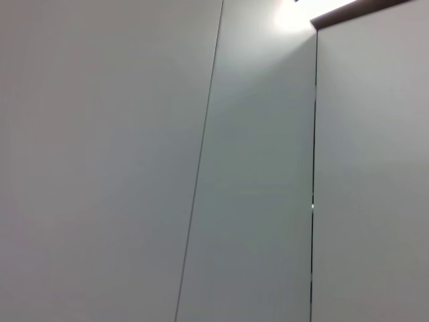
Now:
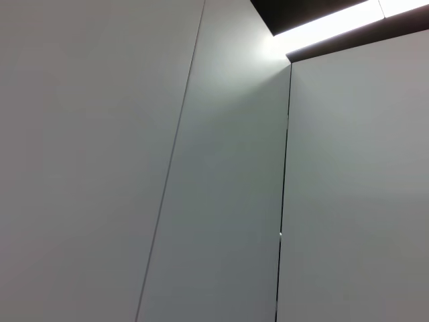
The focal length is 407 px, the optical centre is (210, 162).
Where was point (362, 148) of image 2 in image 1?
[394, 115]
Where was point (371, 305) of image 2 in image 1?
[407, 271]
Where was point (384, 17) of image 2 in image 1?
out of view
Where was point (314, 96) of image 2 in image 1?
[341, 65]
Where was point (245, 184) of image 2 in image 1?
[275, 158]
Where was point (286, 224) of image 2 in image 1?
[318, 197]
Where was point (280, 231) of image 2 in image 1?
[312, 203]
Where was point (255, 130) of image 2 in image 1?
[282, 103]
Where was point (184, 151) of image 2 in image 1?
[214, 129]
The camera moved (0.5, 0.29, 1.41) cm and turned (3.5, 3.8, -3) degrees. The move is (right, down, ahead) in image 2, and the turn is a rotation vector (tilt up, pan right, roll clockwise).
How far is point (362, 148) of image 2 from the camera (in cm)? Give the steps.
Same point in image 1: (394, 115)
Lens distortion: small
With the camera's turn undone = (394, 115) rotated by (-3.5, -3.8, 3) degrees = (363, 150)
Disparity in y = 150 − 148 = 2 px, too small to triangulate
Depth ≈ 94.8 cm
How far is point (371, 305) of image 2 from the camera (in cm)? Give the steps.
Same point in image 1: (407, 271)
Lens distortion: small
With the camera's turn undone = (407, 271) rotated by (-3.5, -3.8, 3) degrees = (372, 304)
Disparity in x = 372 − 371 = 1 px, too small to triangulate
Depth ≈ 79.0 cm
